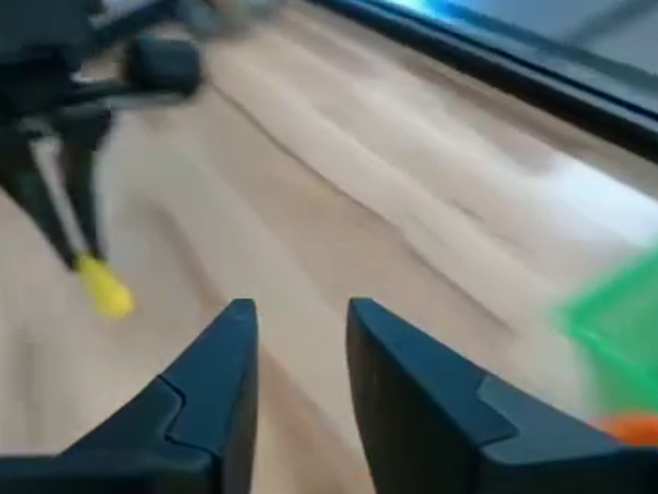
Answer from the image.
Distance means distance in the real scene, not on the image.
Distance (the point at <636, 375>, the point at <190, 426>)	0.170m
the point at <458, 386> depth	0.076m
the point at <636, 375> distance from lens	0.193m
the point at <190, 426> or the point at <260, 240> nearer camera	the point at <190, 426>
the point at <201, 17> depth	0.588m
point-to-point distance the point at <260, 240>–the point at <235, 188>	0.059m
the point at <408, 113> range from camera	0.416m
